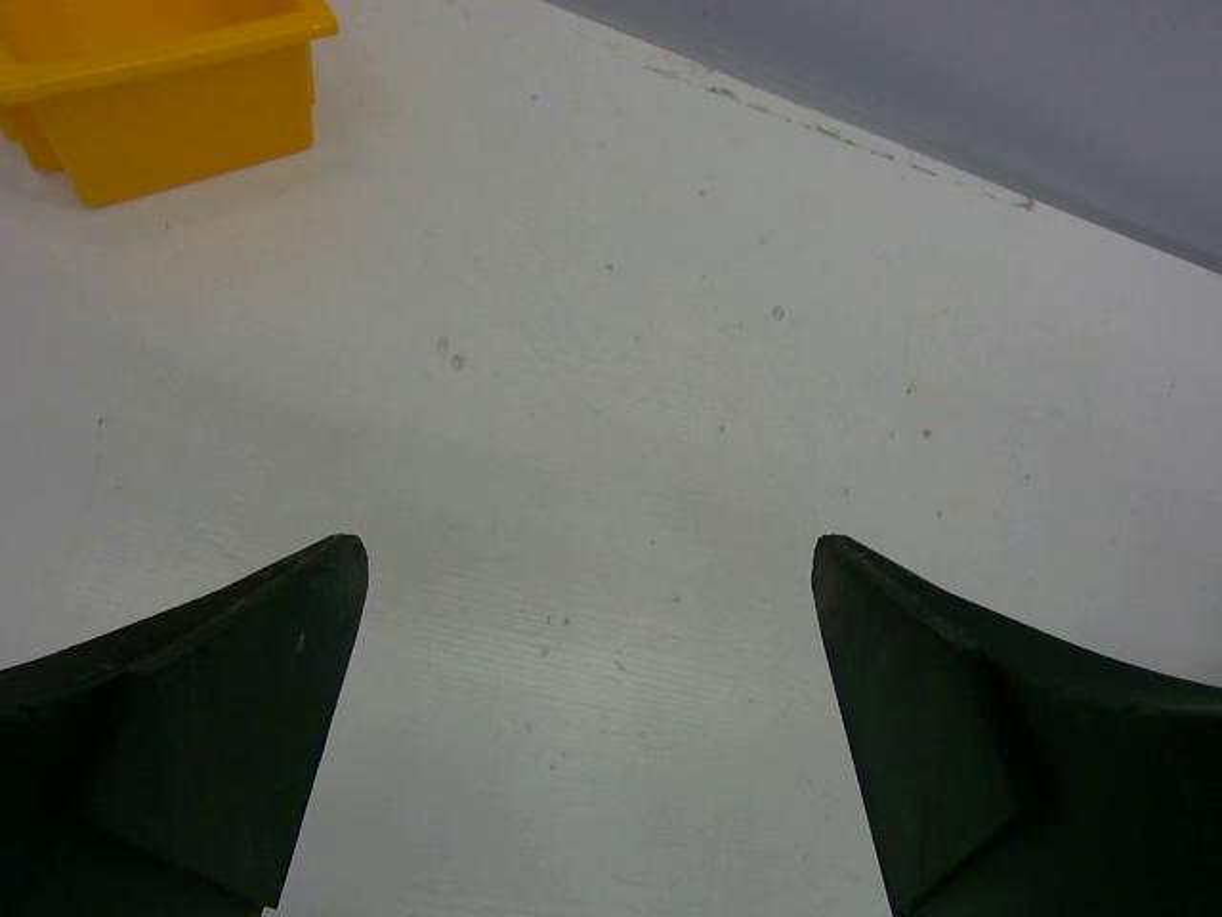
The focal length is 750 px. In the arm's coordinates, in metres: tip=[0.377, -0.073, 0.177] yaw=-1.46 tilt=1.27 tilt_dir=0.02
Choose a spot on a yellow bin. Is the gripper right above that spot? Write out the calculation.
Yellow bin: pixel (142, 96)
Spot straight below the gripper: (471, 691)
Offset right in the image ≈ -0.152 m
Offset up in the image ≈ 0.209 m
Image right, in the arm's axes = (cos(yaw), sin(yaw)) = (cos(-1.46), sin(-1.46)) = (0.111, -0.994)
Image up, in the arm's axes = (-sin(yaw), cos(yaw)) = (0.994, 0.111)
Move = offset right · image right + offset up · image up = -0.152 · (0.111, -0.994) + 0.209 · (0.994, 0.111) = (0.191, 0.174) m
Target = tip + move = (0.377, -0.073) + (0.191, 0.174) = (0.568, 0.101) m
Distance to move = √(0.191² + 0.174²) = 0.258 m
Lined up (within 0.02 m)? 0.258 ≥ 0.02, so no
